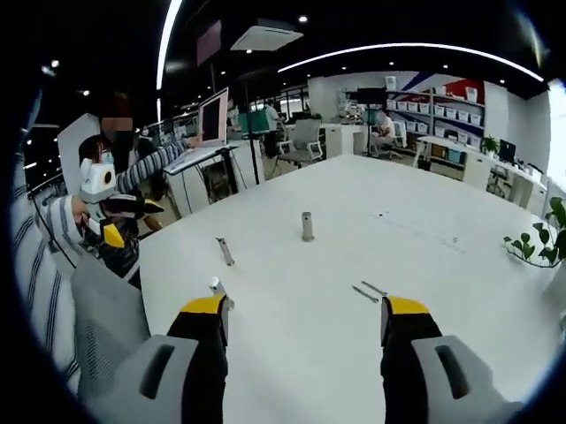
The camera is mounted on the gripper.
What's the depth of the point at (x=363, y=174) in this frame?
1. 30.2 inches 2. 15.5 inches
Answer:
1. 30.2 inches
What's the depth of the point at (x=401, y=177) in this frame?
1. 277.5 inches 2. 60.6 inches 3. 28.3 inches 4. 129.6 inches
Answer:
3. 28.3 inches
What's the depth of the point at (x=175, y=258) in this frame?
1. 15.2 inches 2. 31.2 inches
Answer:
1. 15.2 inches
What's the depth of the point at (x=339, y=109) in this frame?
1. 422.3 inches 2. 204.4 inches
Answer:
2. 204.4 inches
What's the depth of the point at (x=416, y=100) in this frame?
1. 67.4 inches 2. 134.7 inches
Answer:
2. 134.7 inches
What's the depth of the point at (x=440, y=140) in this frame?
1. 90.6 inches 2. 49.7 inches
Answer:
1. 90.6 inches
